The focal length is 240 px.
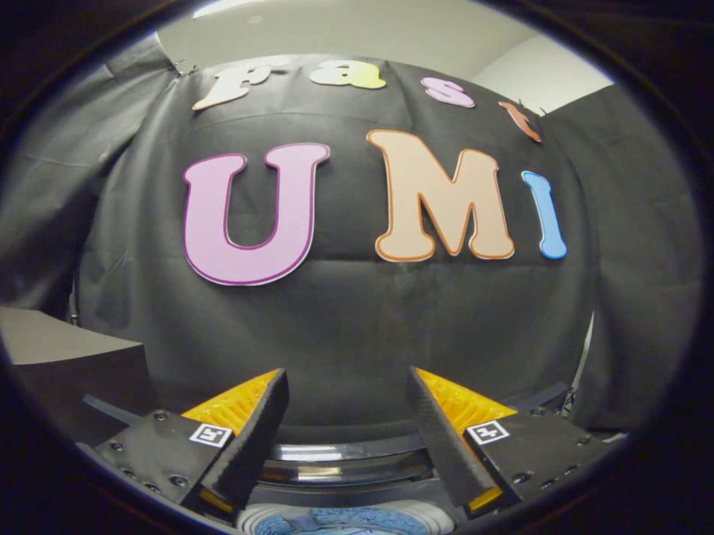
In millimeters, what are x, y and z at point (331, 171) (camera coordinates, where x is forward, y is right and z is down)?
(429, -48, -210)

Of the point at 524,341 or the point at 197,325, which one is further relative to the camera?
the point at 524,341

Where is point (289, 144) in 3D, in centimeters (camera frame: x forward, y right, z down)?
(42.1, -13.4, -28.7)

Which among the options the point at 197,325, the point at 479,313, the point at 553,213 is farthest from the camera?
the point at 553,213

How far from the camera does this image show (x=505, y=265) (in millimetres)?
471

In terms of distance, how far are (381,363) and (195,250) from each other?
412 mm

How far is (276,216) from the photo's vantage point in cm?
39.8

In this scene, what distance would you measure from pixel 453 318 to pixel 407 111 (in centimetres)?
58.2

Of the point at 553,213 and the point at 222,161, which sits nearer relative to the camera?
the point at 222,161

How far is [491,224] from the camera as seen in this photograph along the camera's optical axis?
0.472m

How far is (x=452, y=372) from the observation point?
0.423 metres

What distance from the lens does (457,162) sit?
0.487 m

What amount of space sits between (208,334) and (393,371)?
13.59 inches

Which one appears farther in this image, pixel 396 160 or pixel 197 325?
pixel 396 160

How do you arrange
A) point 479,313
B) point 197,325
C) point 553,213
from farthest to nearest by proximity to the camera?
point 553,213 → point 479,313 → point 197,325

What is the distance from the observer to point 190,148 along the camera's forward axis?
39.3cm

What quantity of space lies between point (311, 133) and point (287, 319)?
42.8 centimetres

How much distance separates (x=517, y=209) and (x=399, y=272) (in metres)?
0.386

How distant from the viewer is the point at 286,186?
15.93 inches

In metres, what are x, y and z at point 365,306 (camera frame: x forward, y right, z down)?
(0.409, 0.015, 0.076)

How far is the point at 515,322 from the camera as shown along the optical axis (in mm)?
460

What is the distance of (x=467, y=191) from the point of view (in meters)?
0.471

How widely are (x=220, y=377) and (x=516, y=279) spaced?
2.166 feet
